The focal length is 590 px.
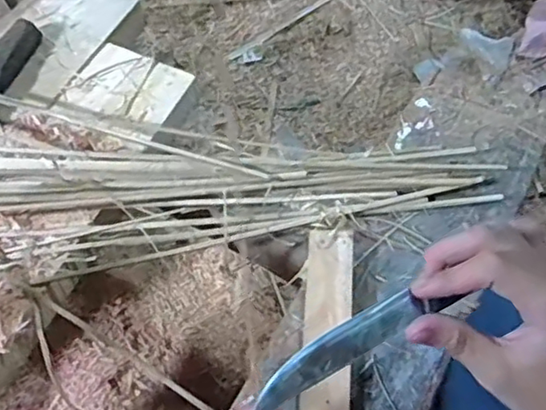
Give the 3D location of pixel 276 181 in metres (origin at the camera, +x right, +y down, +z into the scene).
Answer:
(0.004, -0.020, 0.504)

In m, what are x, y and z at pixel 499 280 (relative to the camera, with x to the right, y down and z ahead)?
(0.120, 0.040, 0.308)

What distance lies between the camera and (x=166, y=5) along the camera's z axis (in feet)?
4.63

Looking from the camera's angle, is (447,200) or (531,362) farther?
(447,200)

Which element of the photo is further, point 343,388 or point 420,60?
point 420,60

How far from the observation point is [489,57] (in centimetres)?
126.2

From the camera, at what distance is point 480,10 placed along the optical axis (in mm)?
1298

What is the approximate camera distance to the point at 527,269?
1.035ft

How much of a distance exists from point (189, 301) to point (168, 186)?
1.690 feet

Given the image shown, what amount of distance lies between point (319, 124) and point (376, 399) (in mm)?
840

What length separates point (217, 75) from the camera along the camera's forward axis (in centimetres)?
127.7

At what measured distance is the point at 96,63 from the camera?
2.071ft

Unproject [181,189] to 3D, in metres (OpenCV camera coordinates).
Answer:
(-0.078, -0.013, 0.510)

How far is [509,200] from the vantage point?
0.50 metres

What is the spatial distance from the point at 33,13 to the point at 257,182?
13.53 inches

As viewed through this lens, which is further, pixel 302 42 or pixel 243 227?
pixel 302 42

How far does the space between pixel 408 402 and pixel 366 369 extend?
3.8 centimetres

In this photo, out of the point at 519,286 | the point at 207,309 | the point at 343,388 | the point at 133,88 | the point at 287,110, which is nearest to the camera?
the point at 519,286

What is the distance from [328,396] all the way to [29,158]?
333mm

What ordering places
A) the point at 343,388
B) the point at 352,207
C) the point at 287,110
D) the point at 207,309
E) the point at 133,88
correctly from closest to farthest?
the point at 343,388 → the point at 352,207 → the point at 133,88 → the point at 207,309 → the point at 287,110

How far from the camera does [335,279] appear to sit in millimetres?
459

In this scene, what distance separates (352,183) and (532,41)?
94.4cm

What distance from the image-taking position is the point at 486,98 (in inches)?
21.84
